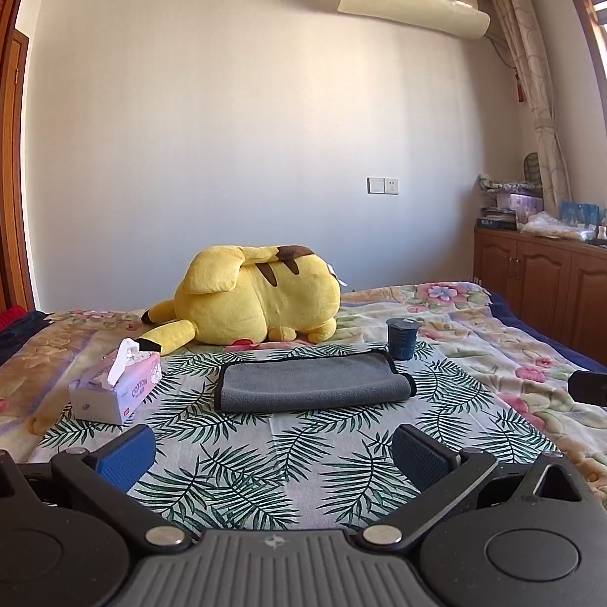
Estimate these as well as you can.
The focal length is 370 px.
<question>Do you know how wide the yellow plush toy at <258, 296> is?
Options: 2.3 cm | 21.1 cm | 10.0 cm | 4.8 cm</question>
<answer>21.1 cm</answer>
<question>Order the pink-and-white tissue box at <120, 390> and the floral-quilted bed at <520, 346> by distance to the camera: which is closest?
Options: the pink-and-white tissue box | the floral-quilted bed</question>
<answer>the pink-and-white tissue box</answer>
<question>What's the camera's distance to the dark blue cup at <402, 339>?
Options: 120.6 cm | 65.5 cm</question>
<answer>65.5 cm</answer>
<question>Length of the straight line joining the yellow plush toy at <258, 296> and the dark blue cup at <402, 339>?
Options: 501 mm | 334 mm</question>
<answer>334 mm</answer>
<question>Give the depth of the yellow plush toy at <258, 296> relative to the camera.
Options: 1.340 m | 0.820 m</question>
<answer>0.820 m</answer>
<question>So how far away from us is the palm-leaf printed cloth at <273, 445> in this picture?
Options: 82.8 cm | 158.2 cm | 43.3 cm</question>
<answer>43.3 cm</answer>
